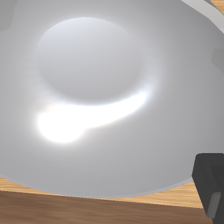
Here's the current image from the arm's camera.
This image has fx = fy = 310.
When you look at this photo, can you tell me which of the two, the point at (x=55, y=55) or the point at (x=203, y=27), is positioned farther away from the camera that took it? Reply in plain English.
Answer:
Between the point at (x=55, y=55) and the point at (x=203, y=27), the more distant from the lens is the point at (x=55, y=55).
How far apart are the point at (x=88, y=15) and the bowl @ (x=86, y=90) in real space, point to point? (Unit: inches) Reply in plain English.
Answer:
The distance separating the point at (x=88, y=15) and the bowl @ (x=86, y=90) is roughly 1.7 inches.
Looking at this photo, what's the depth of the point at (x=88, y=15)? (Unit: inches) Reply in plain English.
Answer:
The point at (x=88, y=15) appears at a camera distance of 4.9 inches.
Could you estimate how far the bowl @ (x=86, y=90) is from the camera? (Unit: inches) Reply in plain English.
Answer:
The bowl @ (x=86, y=90) has a depth from the camera of 6.2 inches.
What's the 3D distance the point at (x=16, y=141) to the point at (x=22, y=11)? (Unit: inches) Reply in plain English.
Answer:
The estimated distance from the point at (x=22, y=11) to the point at (x=16, y=141) is 2.7 inches.
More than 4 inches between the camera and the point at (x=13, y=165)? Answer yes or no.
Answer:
yes
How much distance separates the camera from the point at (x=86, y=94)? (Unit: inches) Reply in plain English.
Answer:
The point at (x=86, y=94) lies at roughly 6.3 inches from the camera.
